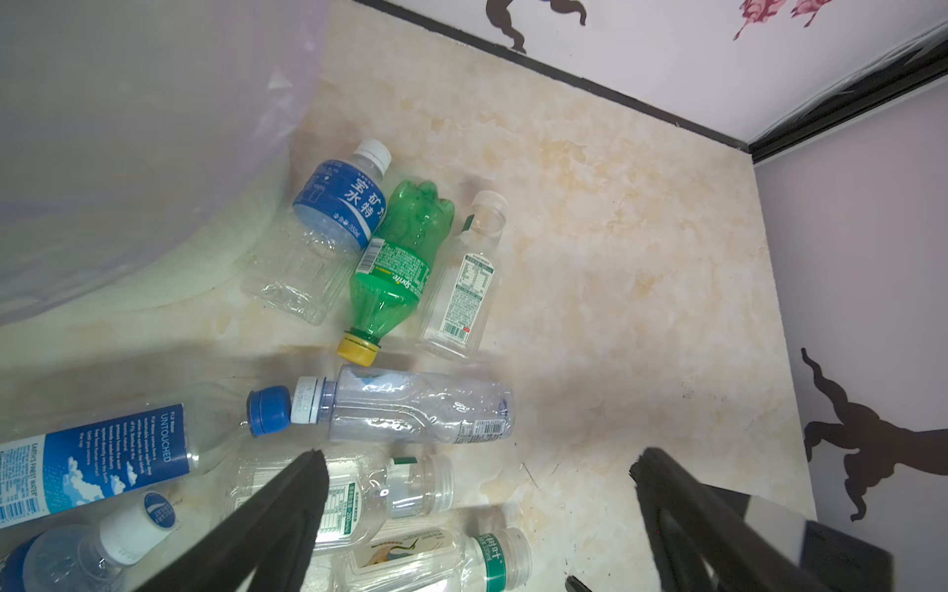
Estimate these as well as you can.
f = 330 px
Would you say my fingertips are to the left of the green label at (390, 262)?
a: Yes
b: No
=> b
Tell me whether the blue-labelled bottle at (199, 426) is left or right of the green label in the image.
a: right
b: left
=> b
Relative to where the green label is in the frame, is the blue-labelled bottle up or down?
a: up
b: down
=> b
